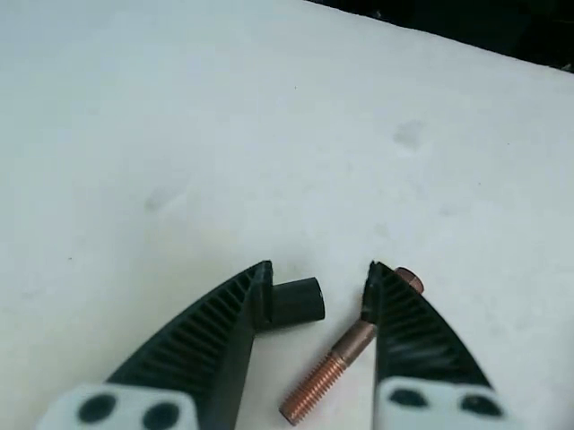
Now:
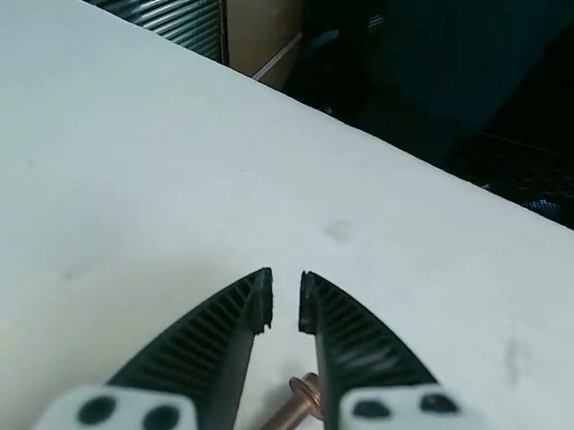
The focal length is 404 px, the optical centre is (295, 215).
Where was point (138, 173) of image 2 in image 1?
[200, 111]
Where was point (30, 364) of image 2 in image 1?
[132, 287]
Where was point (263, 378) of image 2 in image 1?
[349, 287]
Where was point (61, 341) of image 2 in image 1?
[156, 266]
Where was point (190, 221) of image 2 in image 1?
[257, 150]
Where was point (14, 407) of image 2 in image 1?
[123, 325]
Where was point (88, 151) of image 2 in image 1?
[150, 96]
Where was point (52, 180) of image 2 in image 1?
[122, 126]
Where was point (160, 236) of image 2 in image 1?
[231, 167]
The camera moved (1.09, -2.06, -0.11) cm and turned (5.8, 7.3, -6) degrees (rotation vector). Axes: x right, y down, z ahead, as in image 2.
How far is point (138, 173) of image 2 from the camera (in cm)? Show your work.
Match in image 1: (200, 111)
Lens distortion: small
Without the rotation = (200, 111) rotated by (-5.8, -7.3, 6) degrees = (156, 138)
Parallax in y = 138 − 173 = -35 px
Pixels from centre = 138 − 215 = -77 px
Depth = (focal length × move down − pixels from centre × move ahead) ÷ parallax = (404 × (-2.06) − (-77) × (-0.11)) ÷ (-35) = (-832.24 − 8.47) ÷ (-35) = -840.71 ÷ (-35) = 24.0 cm
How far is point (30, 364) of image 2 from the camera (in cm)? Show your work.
Match in image 1: (132, 287)
Lens distortion: small
Without the rotation = (132, 287) rotated by (-5.8, -7.3, 6) degrees = (54, 314)
Parallax in y = 314 − 364 = -50 px
Pixels from centre = 314 − 215 = 99 px
Depth = (focal length × move down − pixels from centre × move ahead) ÷ parallax = (404 × (-2.06) − 99 × (-0.11)) ÷ (-50) = (-832.24 − (-10.89)) ÷ (-50) = -821.35 ÷ (-50) = 16.4 cm
